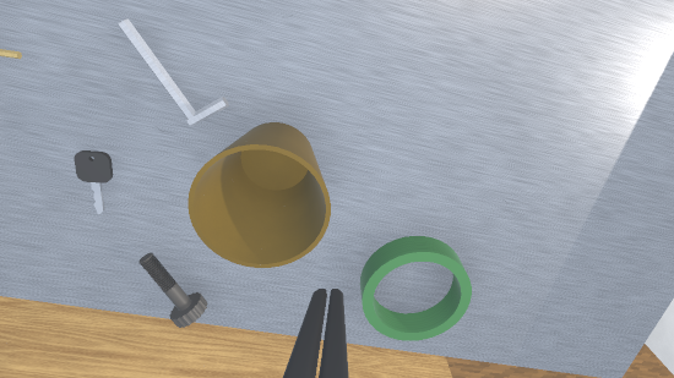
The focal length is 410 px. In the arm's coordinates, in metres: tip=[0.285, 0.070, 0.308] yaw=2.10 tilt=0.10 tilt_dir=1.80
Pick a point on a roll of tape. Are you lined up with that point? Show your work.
Roll of tape: pixel (424, 318)
Spot straight below the gripper: (326, 99)
Error right in the picture: about 0.084 m
Error up in the picture: about -0.205 m
Picture right, in the arm's axes = (cos(yaw), sin(yaw)) = (cos(2.10), sin(2.10)) = (-0.505, 0.863)
Picture up, in the arm's axes = (-sin(yaw), cos(yaw)) = (-0.863, -0.505)
Move = error right * picture right + error up * picture up = 0.084 * (-0.505, 0.863) + (-0.205) * (-0.863, -0.505) = (0.134, 0.176) m
New position = tip + move = (0.285, 0.070) + (0.134, 0.176) = (0.419, 0.246) m
Distance to move = sqrt(0.134^2 + 0.176^2) = 0.221 m
Lined up (within 0.02 m)? 0.221 >= 0.02, so no
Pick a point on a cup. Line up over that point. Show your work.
Cup: pixel (261, 198)
Spot straight below the gripper: (326, 99)
Error right in the picture: about -0.051 m
Error up in the picture: about -0.071 m
Picture right, in the arm's axes = (cos(yaw), sin(yaw)) = (cos(2.10), sin(2.10)) = (-0.505, 0.863)
Picture up, in the arm's axes = (-sin(yaw), cos(yaw)) = (-0.863, -0.505)
Move = error right * picture right + error up * picture up = -0.051 * (-0.505, 0.863) + (-0.071) * (-0.863, -0.505) = (0.087, -0.008) m
New position = tip + move = (0.285, 0.070) + (0.087, -0.008) = (0.372, 0.062) m
Distance to move = sqrt(0.087^2 + (-0.008)^2) = 0.087 m
Already lined up (within 0.02 m)? 0.087 >= 0.02, so no
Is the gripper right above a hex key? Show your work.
Hex key: pixel (168, 81)
Spot straight below the gripper: (326, 99)
Error right in the picture: about -0.109 m
Error up in the picture: about 0.016 m
Picture right, in the arm's axes = (cos(yaw), sin(yaw)) = (cos(2.10), sin(2.10)) = (-0.505, 0.863)
Picture up, in the arm's axes = (-sin(yaw), cos(yaw)) = (-0.863, -0.505)
Move = error right * picture right + error up * picture up = -0.109 * (-0.505, 0.863) + 0.016 * (-0.863, -0.505) = (0.041, -0.102) m
New position = tip + move = (0.285, 0.070) + (0.041, -0.102) = (0.326, -0.032) m
Distance to move = sqrt(0.041^2 + (-0.102)^2) = 0.110 m
Lined up (within 0.02 m)? 0.110 >= 0.02, so no
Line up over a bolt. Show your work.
Bolt: pixel (184, 302)
Spot straight below the gripper: (326, 99)
Error right in the picture: about -0.121 m
Error up in the picture: about -0.165 m
Picture right, in the arm's axes = (cos(yaw), sin(yaw)) = (cos(2.10), sin(2.10)) = (-0.505, 0.863)
Picture up, in the arm's axes = (-sin(yaw), cos(yaw)) = (-0.863, -0.505)
Move = error right * picture right + error up * picture up = -0.121 * (-0.505, 0.863) + (-0.165) * (-0.863, -0.505) = (0.203, -0.021) m
New position = tip + move = (0.285, 0.070) + (0.203, -0.021) = (0.488, 0.049) m
Distance to move = sqrt(0.203^2 + (-0.021)^2) = 0.204 m
Already lined up (within 0.02 m)? 0.204 >= 0.02, so no
